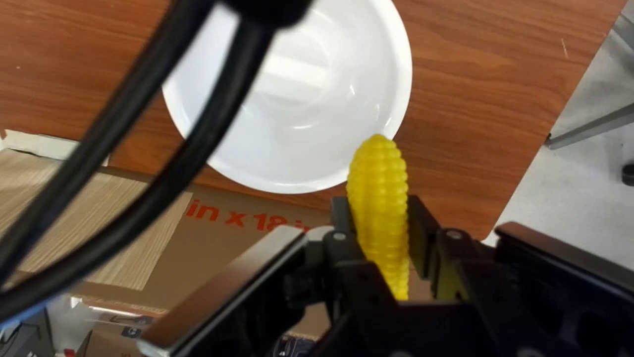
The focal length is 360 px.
* **point (x=620, y=244) distance to camera (centimetres):** 134.6
* **point (x=220, y=160) range from camera (centimetres):** 34.4
* **farther one between point (x=102, y=198) and point (x=364, y=89):** point (x=102, y=198)
